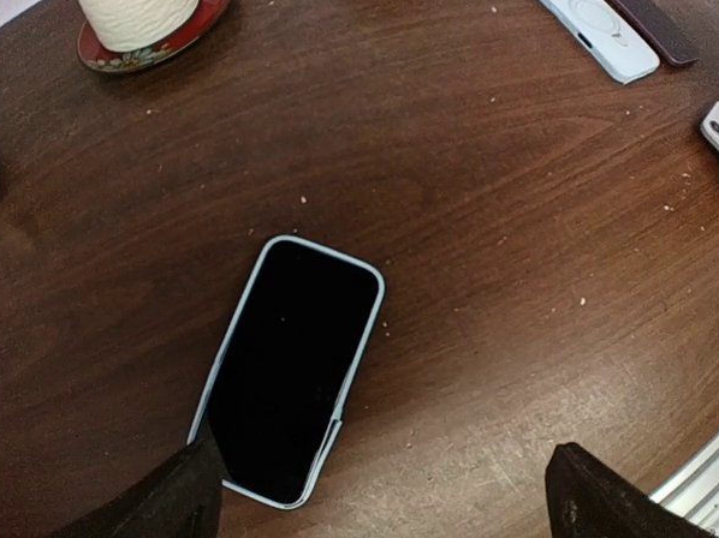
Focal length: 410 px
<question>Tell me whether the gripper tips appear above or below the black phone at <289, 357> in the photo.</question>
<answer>below</answer>
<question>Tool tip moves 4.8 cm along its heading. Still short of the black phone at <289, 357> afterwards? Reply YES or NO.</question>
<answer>YES</answer>
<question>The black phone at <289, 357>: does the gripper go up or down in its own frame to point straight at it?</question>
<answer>down</answer>
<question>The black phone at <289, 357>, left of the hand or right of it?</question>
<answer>left</answer>
